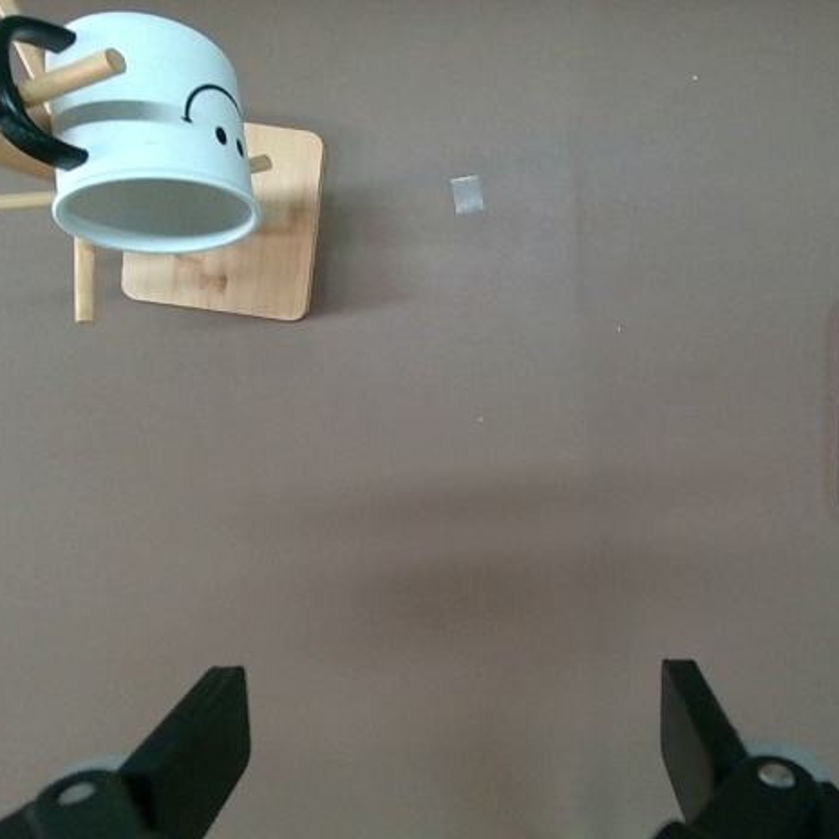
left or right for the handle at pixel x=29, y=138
Left.
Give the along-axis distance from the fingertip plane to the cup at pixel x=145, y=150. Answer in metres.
The cup at pixel x=145, y=150 is 0.157 metres ahead.
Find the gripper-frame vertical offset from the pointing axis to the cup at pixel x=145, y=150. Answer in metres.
In the gripper's frame, the vertical correction needed to align with the cup at pixel x=145, y=150 is 0.165 metres up.
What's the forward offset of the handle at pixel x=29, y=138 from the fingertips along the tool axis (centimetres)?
I'd say 14.4 centimetres.
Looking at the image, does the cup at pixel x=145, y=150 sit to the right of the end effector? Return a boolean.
false
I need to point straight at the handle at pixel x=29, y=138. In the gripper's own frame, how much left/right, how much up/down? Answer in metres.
It's 0.190 metres to the left and 0.166 metres up in the gripper's frame.
